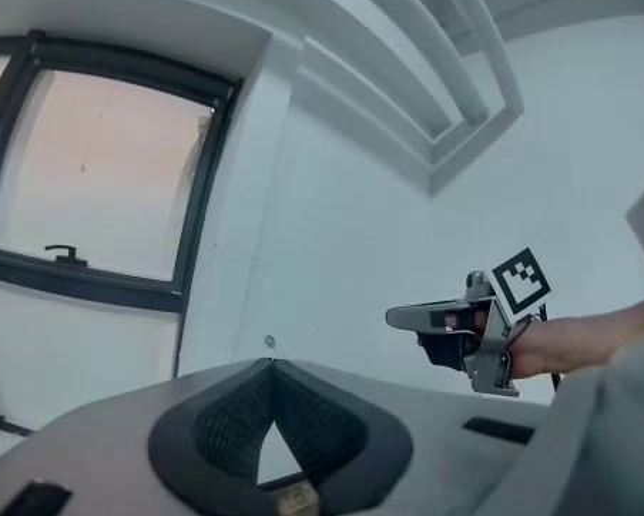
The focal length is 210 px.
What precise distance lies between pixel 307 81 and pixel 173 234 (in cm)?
74.0

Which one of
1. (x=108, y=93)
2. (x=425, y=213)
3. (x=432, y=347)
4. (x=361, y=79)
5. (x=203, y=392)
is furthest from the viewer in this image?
(x=425, y=213)

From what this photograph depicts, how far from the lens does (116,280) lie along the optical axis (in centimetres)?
52.8

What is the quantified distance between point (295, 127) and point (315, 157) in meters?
0.116

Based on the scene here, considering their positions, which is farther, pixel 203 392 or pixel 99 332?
pixel 99 332

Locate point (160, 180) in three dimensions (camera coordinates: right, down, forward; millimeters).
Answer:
(-575, -290, 616)

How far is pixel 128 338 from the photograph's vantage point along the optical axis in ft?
1.942

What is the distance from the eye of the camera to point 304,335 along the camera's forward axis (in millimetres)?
725

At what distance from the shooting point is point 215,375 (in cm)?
8.1

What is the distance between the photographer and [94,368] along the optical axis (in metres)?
0.499

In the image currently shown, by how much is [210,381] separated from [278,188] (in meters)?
0.595

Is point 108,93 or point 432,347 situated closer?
point 432,347

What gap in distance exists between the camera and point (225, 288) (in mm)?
496

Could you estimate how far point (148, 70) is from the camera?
0.467 m

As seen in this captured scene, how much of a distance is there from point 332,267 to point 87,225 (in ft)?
2.941

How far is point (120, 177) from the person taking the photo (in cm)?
52.2

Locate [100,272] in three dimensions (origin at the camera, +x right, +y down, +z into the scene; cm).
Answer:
(-75.5, 5.7, 50.3)

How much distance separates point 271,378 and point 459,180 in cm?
132.6

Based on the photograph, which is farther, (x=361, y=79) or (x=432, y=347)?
(x=361, y=79)

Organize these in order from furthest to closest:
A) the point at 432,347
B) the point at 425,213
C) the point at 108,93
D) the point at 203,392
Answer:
the point at 425,213, the point at 108,93, the point at 432,347, the point at 203,392

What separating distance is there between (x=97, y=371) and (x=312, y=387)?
3.407 ft

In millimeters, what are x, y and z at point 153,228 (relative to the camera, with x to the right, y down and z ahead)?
(-603, -108, 624)

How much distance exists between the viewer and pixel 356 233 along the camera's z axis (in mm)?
828
